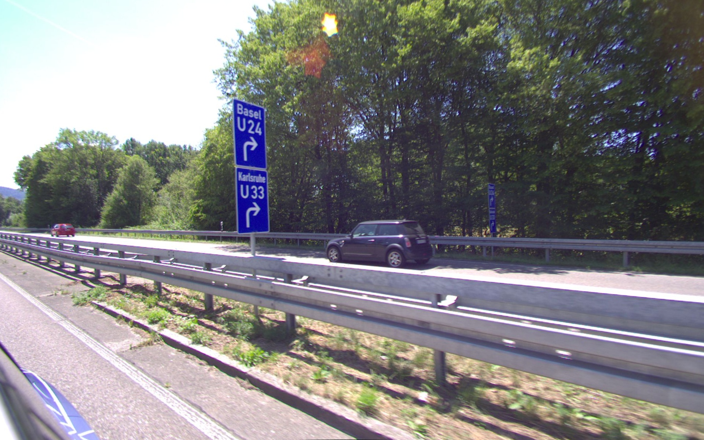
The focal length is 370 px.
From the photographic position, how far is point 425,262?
32.6 feet

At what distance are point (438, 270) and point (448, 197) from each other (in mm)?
8181

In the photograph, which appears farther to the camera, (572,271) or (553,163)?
(553,163)

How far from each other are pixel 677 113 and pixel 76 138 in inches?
2900

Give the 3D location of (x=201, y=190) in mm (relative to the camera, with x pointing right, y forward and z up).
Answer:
(-12216, 30740, 2283)

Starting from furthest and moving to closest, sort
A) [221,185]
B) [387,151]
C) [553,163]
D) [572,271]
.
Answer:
[221,185]
[387,151]
[553,163]
[572,271]

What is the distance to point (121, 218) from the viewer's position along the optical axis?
1886 inches

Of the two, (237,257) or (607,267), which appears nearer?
(607,267)

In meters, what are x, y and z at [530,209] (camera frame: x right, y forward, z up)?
(7.37, 14.71, 0.35)

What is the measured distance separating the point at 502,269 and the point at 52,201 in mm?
80390

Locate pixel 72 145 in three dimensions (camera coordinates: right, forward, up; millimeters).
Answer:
(-41904, 55924, 10936)

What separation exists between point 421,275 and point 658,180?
11238 millimetres

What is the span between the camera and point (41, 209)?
71.0 metres

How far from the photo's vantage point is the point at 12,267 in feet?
42.3

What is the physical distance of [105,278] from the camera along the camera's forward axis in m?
9.65

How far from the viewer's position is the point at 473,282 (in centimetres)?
842

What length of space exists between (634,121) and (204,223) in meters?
27.7

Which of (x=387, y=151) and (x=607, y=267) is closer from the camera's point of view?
(x=607, y=267)

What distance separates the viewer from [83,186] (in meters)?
61.3

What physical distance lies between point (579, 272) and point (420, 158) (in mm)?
12482

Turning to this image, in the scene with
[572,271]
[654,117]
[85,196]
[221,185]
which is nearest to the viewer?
[572,271]

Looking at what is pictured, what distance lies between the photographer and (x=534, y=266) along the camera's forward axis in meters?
11.1

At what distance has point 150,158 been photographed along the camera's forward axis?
3139 inches
